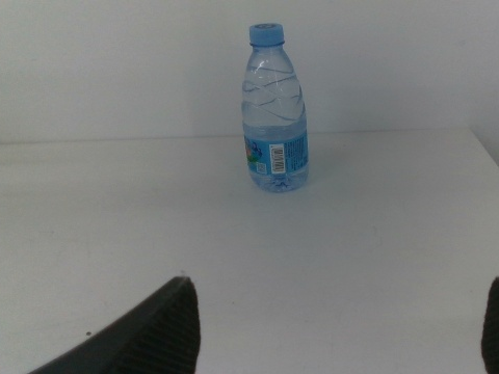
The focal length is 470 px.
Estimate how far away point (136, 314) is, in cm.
9.5
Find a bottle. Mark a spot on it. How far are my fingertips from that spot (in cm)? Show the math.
Where the fingertips would meet: at (339, 316), depth: about 11.9 cm
Bottle: at (271, 107), depth: about 46.1 cm
Forward = object depth - fingertip depth = 46.1 - 11.9 = 34.2 cm
Right of the fingertips: about -4.5 cm
Down from the fingertips: about -11.3 cm
Distance = sqrt(forward^2 + right^2 + down^2) = sqrt(34.2^2 + (-4.5)^2 + (-11.3)^2) = 36.3 cm
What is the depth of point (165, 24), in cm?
56.3
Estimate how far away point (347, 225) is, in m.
0.444
